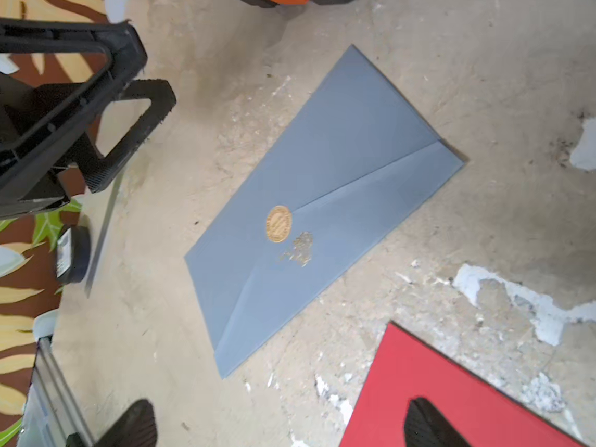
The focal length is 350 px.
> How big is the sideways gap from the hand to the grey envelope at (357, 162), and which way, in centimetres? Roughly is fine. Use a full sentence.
In the left-right direction, the grey envelope at (357, 162) is displaced from the claw by 5 cm to the right.
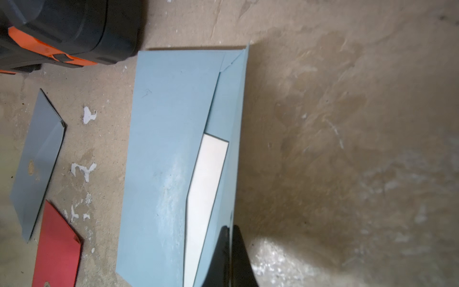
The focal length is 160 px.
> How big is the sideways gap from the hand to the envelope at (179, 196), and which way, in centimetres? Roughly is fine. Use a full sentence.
In the left-right direction, the envelope at (179, 196) is displaced from the claw by 4 cm to the left.
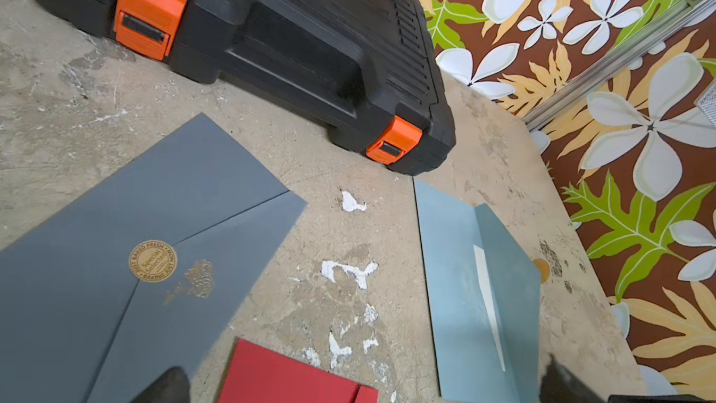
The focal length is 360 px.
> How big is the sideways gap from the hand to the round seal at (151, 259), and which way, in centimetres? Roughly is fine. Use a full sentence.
In the left-right direction, the round seal at (151, 259) is displaced from the claw by 13 cm to the left.
